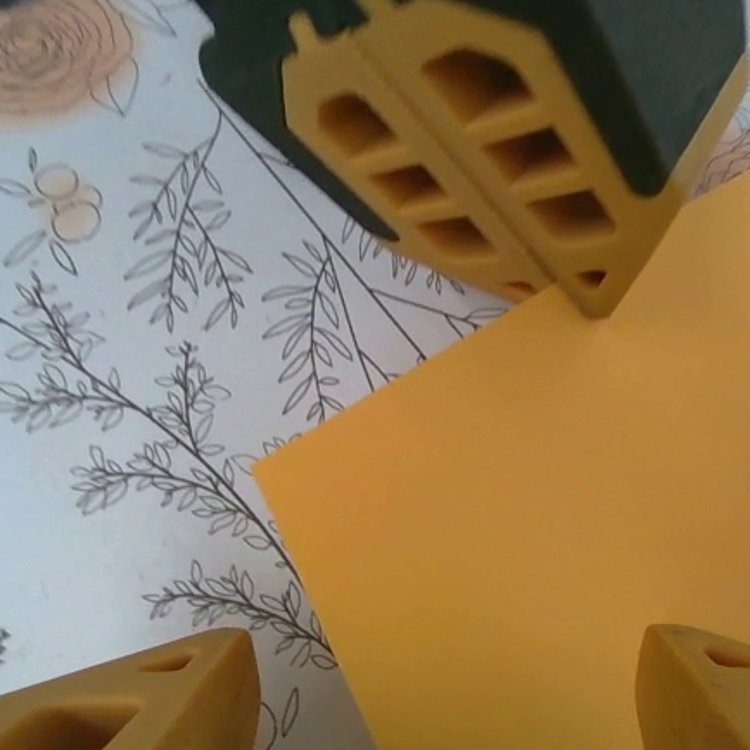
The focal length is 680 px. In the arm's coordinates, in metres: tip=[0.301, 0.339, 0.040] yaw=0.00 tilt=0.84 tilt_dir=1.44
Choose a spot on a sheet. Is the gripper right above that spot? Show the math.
Sheet: pixel (633, 519)
Going straight down, the gripper lands at: (432, 664)
Offset right in the picture ≈ 0.037 m
Offset up in the picture ≈ 0.025 m
Picture right, in the arm's axes = (cos(yaw), sin(yaw)) = (cos(0.00), sin(0.00)) = (1.000, 0.000)
Picture up, in the arm's axes = (-sin(yaw), cos(yaw)) = (0.000, 1.000)
Move = offset right · picture right + offset up · picture up = 0.037 · (1.000, 0.000) + 0.025 · (0.000, 1.000) = (0.037, 0.025) m
Target = tip + move = (0.301, 0.339) + (0.037, 0.025) = (0.338, 0.364) m
Distance to move = √(0.037² + 0.025²) = 0.045 m
Lined up (within 0.02 m)? 0.045 ≥ 0.02, so no
